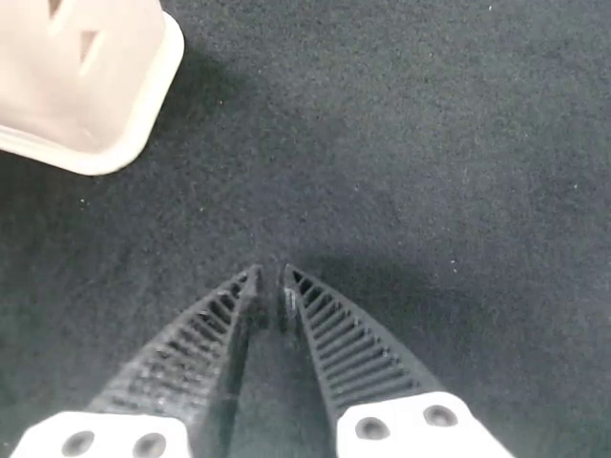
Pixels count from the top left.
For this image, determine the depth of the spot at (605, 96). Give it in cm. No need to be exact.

The depth of the spot at (605, 96) is 16 cm.

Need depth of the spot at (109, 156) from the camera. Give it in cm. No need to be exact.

The estimated depth of the spot at (109, 156) from the camera is 15 cm.

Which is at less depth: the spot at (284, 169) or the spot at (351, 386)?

For the spot at (284, 169) versus the spot at (351, 386), closer to the camera is the spot at (351, 386).

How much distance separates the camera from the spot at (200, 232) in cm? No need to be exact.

As far as I can tell, the spot at (200, 232) is 15 cm from the camera.

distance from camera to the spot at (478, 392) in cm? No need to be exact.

The depth of the spot at (478, 392) is 14 cm.

